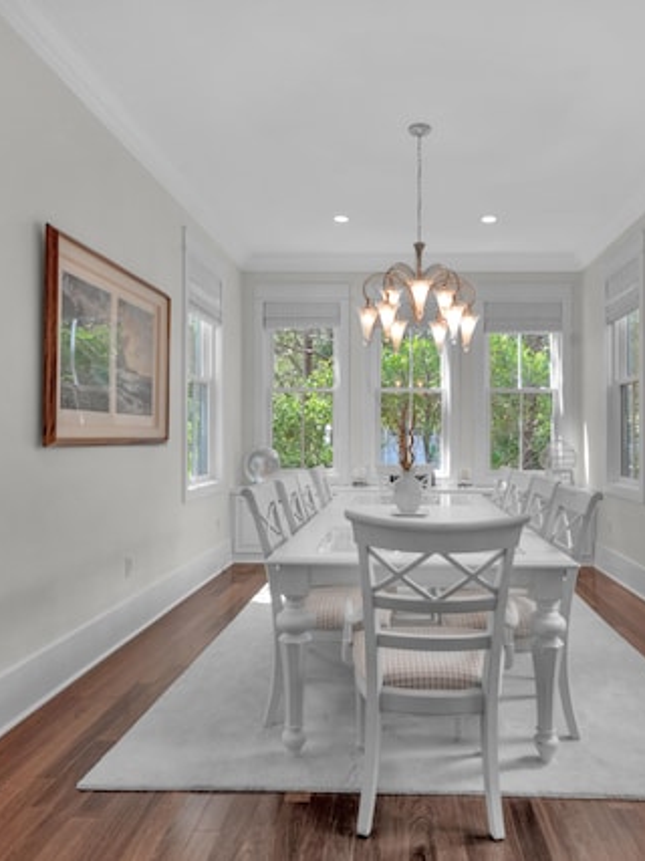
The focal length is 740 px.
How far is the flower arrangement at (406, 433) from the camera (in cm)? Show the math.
Edge pixels: (404, 405), (407, 473)
True span ~ 30.7 cm
Span in the image = sqrt((407 - 404)**2 + (473 - 405)**2) = 68 px
Depth = focal length * true span / span in the image = 740 * 30.7 / 68 = 334.1 cm
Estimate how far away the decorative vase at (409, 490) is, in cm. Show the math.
Edge pixels: (407, 471), (407, 515)
True span ~ 20.4 cm
Span in the image = 515 - 471 = 44 px
Depth = focal length * true span / span in the image = 740 * 20.4 / 44 = 343.1 cm
